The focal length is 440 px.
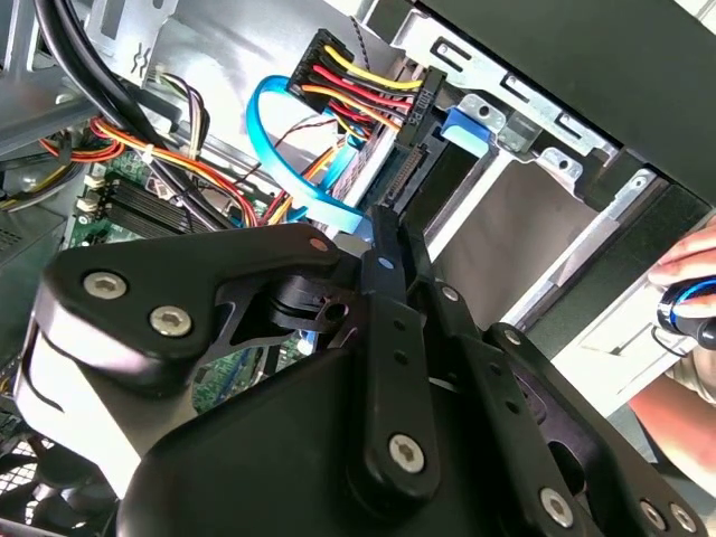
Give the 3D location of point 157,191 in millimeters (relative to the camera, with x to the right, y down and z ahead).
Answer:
(-140, -52, 309)

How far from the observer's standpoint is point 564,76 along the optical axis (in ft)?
0.422

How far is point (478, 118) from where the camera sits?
0.149 m

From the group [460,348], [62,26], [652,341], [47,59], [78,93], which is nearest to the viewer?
[460,348]

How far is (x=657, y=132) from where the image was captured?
0.136 meters

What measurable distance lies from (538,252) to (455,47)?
0.110 meters

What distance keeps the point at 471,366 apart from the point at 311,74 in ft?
0.426

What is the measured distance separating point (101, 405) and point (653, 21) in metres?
0.160

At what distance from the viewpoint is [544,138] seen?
15.5 cm

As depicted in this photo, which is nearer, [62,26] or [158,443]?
[158,443]

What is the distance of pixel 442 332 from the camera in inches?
4.24

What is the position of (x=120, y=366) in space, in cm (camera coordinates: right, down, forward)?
(-3.6, 1.5, 6.7)

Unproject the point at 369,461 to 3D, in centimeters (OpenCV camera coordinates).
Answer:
(0.2, 2.7, 6.1)

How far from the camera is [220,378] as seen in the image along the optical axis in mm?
407

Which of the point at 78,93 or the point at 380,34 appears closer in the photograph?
the point at 380,34

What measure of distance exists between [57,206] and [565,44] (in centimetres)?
35.7

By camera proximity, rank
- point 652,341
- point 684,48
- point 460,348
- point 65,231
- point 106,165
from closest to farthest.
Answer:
point 460,348 → point 684,48 → point 106,165 → point 65,231 → point 652,341

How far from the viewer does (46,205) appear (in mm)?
333

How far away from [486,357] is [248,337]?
56 millimetres

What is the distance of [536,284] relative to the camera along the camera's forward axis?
174 millimetres

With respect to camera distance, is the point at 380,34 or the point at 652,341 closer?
the point at 380,34

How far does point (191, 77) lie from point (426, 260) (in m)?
0.238

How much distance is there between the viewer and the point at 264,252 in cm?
9.9
